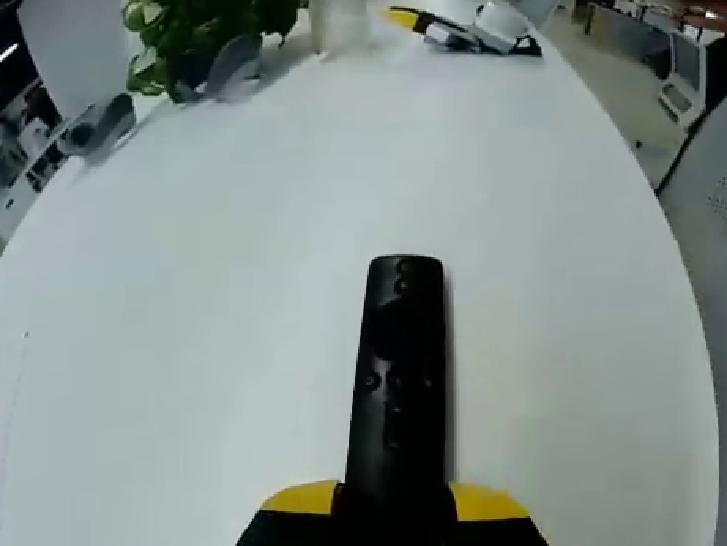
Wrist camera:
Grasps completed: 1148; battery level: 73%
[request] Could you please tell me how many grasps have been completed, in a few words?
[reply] 1148 grasps completed
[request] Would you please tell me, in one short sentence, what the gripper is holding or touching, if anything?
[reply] The gripper is holding a black remote control between its fingers.
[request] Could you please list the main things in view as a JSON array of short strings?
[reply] ["black remote control", "white table", "green leafy plant", "yellow and black gripper fingers", "white and black object with a yellow part", "grey curved objects"]
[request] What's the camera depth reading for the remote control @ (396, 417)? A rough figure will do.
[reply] Roughly 108 millimetres
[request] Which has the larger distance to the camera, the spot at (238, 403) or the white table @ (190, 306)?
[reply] The white table @ (190, 306)
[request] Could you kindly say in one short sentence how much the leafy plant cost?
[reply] I'm sorry, but the photo can't show what the plant cost.
